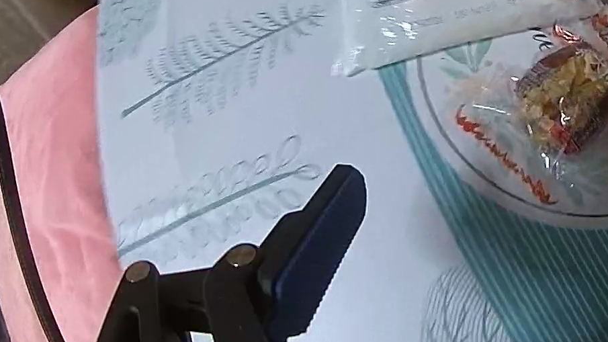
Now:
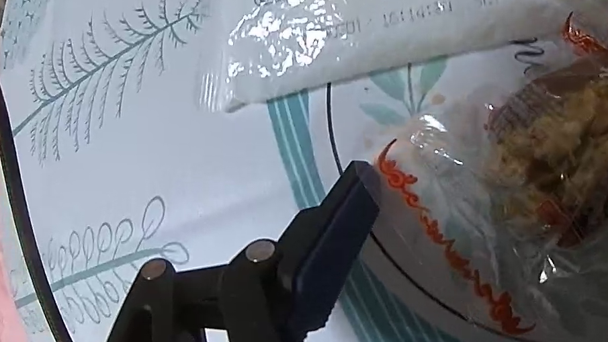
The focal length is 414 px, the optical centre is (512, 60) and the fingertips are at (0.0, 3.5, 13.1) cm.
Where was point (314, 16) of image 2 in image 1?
[411, 14]
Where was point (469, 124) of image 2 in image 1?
[507, 78]
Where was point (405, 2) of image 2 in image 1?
[467, 5]
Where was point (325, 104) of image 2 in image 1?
[417, 68]
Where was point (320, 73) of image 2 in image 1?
[415, 49]
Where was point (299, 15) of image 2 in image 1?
[402, 14]
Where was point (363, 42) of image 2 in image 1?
[442, 29]
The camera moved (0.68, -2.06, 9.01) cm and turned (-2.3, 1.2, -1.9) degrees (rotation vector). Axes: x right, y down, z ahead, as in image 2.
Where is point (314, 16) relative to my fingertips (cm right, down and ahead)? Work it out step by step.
In image 1: (411, 14)
Lens distortion: too large to triangulate
Estimated depth ≈ 11.8 cm
Right of the camera ≈ -6.2 cm
Down from the camera ≈ -1.4 cm
Offset = (right, down, depth) - fingertips = (-6.2, -1.4, 11.8) - (0.0, 3.5, 13.1) = (-6.2, -4.9, -1.3) cm
Is that point where the fingertips would close? no
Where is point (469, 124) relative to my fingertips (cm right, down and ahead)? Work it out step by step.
In image 1: (507, 78)
Lens distortion: small
With the camera's turn undone = (507, 78) rotated by (2.3, -1.2, 1.9) degrees = (498, 61)
Disparity in y = 61 - 124 = -63 px
Pixels from centre = 61 - 60 = 1 px
Depth = (focal length · move down - pixels from centre · move ahead) / disparity = (414 · (-2.06) - 1 · 9.01) / (-63) = (-852.84 - 9.01) / (-63) = -861.85 / (-63) = 13.7 cm
Right of the camera = (x - centre x) · depth / focal length = (469 - 512) · 13.7 / 414 = -1.4 cm
Down from the camera = (y - centre y) · depth / focal length = (124 - 60) · 13.7 / 414 = 2.1 cm
Offset = (right, down, depth) - fingertips = (-1.4, 2.1, 13.7) - (0.0, 3.5, 13.1) = (-1.4, -1.4, 0.6) cm
Is that point where the fingertips would close? maybe
